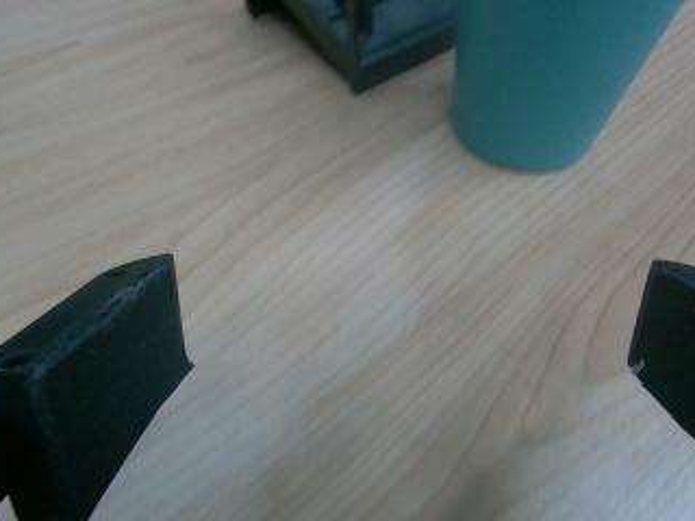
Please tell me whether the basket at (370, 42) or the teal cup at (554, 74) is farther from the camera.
the basket

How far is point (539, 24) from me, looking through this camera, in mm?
about 136 millimetres

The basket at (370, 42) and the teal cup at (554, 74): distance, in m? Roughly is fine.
about 0.10 metres

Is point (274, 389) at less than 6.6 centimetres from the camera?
no

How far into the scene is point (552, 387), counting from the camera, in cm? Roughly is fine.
about 13 centimetres

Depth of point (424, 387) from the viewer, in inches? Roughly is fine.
about 5 inches

